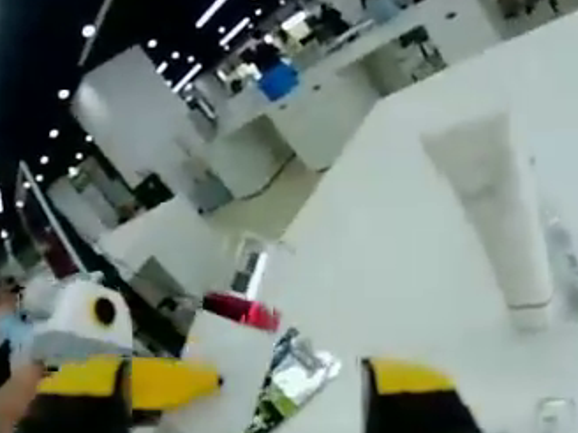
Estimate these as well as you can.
Prompt: Are the camera and the standing tube at (494, 212) less than 1 ft apart?
Response: yes

Prompt: Determine the additional camera distance of the surface at (27, 57) over the surface at (238, 308). In feet, please.
Response: 8.7

Prompt: Estimate the distance from the camera to the bottle at (229, 365). In feet, please.
Response: 0.6

Prompt: Estimate the camera's range to the surface at (88, 212). In feet, please.
Response: 15.0

